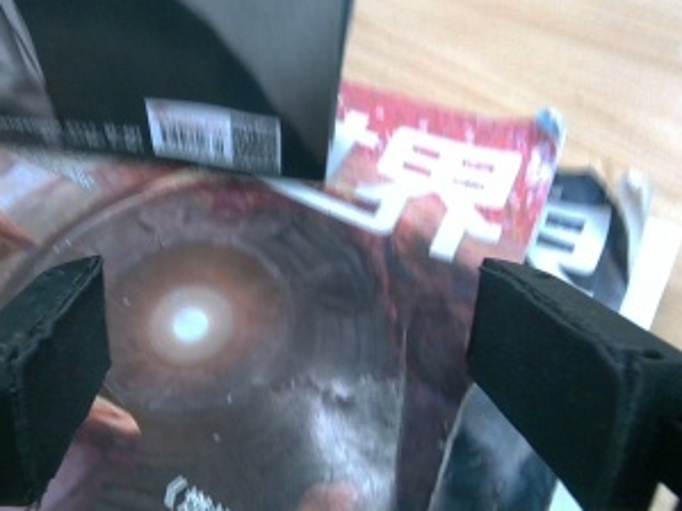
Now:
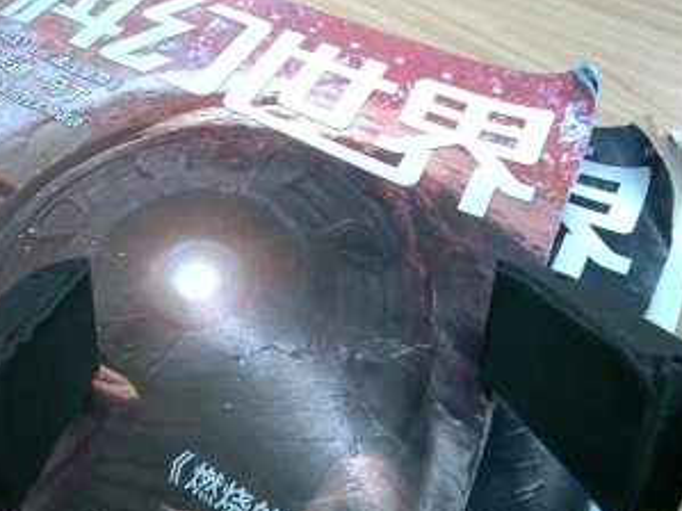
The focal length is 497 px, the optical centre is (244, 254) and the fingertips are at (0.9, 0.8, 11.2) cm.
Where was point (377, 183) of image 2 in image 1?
[355, 231]
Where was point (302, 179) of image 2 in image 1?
[287, 229]
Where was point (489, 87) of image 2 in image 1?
[462, 134]
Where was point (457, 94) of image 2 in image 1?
[432, 142]
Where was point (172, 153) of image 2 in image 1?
[170, 208]
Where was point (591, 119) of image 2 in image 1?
[555, 160]
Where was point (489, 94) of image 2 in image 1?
[462, 141]
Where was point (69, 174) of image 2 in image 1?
[81, 228]
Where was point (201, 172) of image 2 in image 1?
[197, 225]
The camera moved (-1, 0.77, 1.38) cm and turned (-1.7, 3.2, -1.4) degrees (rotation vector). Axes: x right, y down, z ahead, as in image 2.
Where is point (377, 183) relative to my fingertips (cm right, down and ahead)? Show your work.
Match in image 1: (355, 231)
Lens distortion: small
Corrected for the turn = (355, 231) rotated by (1.7, -3.2, 1.4) degrees = (327, 219)
Shift in x = 327 − 377 = -50 px
Pixels from centre = 327 − 244 = 83 px
Depth = (focal length × move right − pixels from centre × move ahead) / shift = (497 × (-1) − 83 × 1.38) / (-50) = (-497 − 114.54) / (-50) = -611.54 / (-50) = 12.2 cm
Right of the camera = (x − centre x) × depth / focal length = (377 − 244) × 12.2 / 497 = 3.3 cm
Down from the camera = (y − centre y) × depth / focal length = (183 − 254) × 12.2 / 497 = -1.7 cm
Offset = (right, down, depth) − fingertips = (3.3, -1.7, 12.2) − (0.9, 0.8, 11.2) = (2.4, -2.5, 1.0) cm
Between the fingers? no
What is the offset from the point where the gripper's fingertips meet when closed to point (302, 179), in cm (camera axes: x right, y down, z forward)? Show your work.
Match in image 1: (287, 229)
Lens distortion: small
Corrected for the turn = (287, 229) rotated by (1.7, -3.2, 1.4) degrees = (260, 215)
Shift in x = 260 − 302 = -42 px
Pixels from centre = 260 − 244 = 16 px
Depth = (focal length × move right − pixels from centre × move ahead) / shift = (497 × (-1) − 16 × 1.38) / (-42) = (-497 − 22.08) / (-42) = -519.08 / (-42) = 12.4 cm
Right of the camera = (x − centre x) × depth / focal length = (302 − 244) × 12.4 / 497 = 1.4 cm
Down from the camera = (y − centre y) × depth / focal length = (179 − 254) × 12.4 / 497 = -1.9 cm
Offset = (right, down, depth) − fingertips = (1.4, -1.9, 12.4) − (0.9, 0.8, 11.2) = (0.5, -2.7, 1.2) cm
Between the fingers? no
